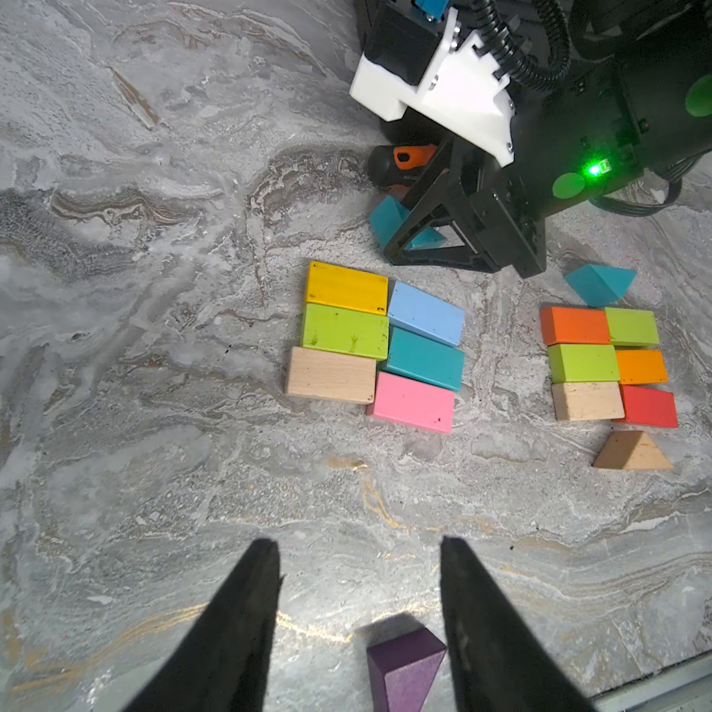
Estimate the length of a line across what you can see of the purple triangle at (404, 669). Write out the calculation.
Actual span ≈ 4.1 cm
Edge pixels: (369, 669), (439, 669)
Apparent span = 439 − 369 = 70 px
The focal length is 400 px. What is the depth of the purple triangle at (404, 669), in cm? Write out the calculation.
Distance from the camera = focal length × actual span ÷ apparent span = 400 × 4.1 ÷ 70 = 23.4 cm
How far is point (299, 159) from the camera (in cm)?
31.3
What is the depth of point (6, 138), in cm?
25.2
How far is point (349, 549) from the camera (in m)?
0.257
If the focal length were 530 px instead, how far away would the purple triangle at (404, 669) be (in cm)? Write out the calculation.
Distance from the camera = focal length × actual span ÷ apparent span = 530 × 4.1 ÷ 70 = 31.0 cm
